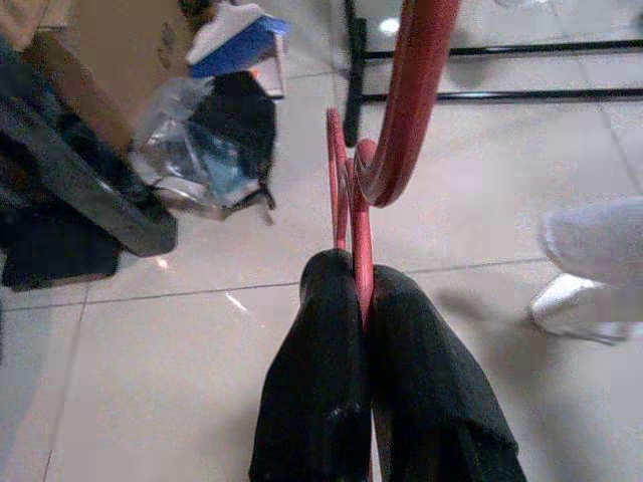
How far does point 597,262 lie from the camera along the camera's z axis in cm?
39.6

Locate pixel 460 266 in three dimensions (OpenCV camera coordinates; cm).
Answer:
(24.6, 4.7, 73.5)

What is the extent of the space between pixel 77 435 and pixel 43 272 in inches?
13.00

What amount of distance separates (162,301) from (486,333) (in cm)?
61.0

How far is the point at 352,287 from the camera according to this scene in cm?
7.7

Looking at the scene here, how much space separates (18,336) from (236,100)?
658 mm

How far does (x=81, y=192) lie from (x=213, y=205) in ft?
0.762

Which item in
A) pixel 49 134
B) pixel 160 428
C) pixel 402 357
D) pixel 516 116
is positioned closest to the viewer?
pixel 402 357

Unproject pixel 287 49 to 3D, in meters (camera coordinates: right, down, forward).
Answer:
(-0.093, -0.484, 1.025)

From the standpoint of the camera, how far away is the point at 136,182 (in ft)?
2.469

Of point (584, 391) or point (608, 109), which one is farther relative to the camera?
point (608, 109)

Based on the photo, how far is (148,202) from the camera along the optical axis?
2.571 ft

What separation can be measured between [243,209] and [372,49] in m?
0.496

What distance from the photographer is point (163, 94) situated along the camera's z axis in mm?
786

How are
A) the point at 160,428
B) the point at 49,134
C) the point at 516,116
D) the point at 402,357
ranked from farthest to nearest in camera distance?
the point at 516,116 → the point at 160,428 → the point at 49,134 → the point at 402,357

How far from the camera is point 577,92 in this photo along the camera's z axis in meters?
0.845

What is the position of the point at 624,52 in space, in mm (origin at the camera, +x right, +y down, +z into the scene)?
(647, -406, 876)

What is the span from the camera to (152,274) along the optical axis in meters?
0.837

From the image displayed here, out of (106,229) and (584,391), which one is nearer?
(584,391)

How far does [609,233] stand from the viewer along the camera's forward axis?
379mm

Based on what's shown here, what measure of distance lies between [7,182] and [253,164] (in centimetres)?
49.1

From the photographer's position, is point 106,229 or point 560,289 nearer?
point 560,289

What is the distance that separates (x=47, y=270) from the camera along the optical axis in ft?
2.722
